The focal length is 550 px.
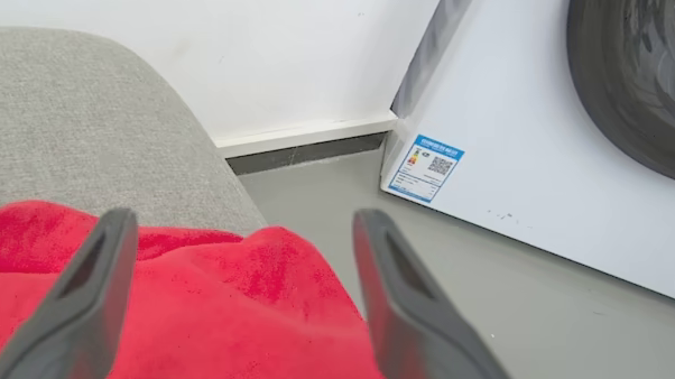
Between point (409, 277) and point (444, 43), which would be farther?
point (444, 43)

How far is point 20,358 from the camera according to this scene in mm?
68

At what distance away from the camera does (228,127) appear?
740mm

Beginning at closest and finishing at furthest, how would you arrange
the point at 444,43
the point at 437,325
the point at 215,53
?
1. the point at 437,325
2. the point at 215,53
3. the point at 444,43

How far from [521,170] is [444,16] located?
0.852 feet

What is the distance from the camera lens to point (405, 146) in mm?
901

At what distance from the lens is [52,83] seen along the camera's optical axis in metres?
0.322

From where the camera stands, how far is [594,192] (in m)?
0.867

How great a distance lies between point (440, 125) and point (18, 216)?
0.728m

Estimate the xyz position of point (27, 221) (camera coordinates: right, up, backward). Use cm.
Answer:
(-12.1, -1.2, -20.0)

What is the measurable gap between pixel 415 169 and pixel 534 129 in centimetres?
18.1

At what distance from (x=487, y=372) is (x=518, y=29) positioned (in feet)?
2.438

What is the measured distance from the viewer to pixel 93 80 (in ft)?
1.135

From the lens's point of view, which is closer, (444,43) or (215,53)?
(215,53)

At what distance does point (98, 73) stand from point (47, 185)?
130mm

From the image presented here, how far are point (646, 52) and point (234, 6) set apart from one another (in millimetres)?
460

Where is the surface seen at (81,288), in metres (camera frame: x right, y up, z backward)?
(-0.040, -0.016, -0.082)

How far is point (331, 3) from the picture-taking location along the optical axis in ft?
2.289

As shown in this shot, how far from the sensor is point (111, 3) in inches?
20.98

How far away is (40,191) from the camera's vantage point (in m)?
0.248

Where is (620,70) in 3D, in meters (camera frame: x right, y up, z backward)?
(0.319, 0.137, -0.690)

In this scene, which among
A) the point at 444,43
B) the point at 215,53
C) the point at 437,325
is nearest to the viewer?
the point at 437,325
